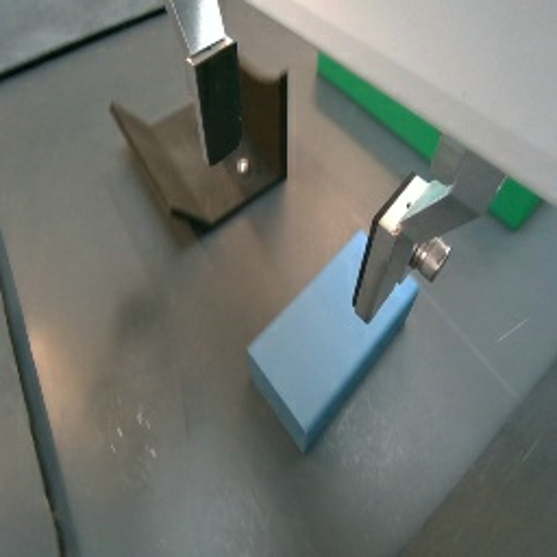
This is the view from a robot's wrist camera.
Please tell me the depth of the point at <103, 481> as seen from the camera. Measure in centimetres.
About 19.4 centimetres
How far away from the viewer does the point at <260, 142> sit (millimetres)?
About 302 millimetres
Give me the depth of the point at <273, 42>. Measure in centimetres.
About 40.3 centimetres
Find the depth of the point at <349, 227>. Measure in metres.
About 0.273 metres
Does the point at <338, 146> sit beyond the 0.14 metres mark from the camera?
Yes
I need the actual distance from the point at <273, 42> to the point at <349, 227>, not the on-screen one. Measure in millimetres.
About 231 millimetres
